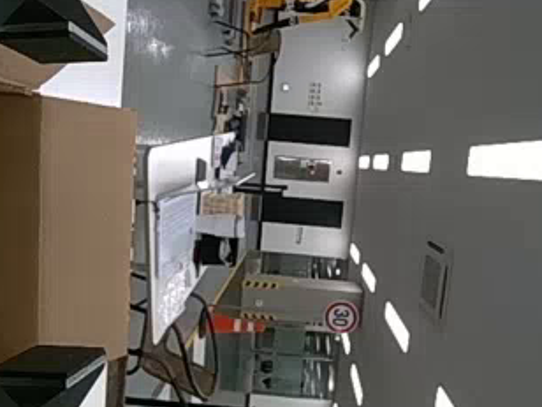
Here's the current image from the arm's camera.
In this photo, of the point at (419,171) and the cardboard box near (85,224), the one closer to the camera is the cardboard box near (85,224).
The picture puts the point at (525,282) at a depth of 2.52 m.
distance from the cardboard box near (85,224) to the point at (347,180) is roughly 10.09 m
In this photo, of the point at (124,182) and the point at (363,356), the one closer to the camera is the point at (124,182).
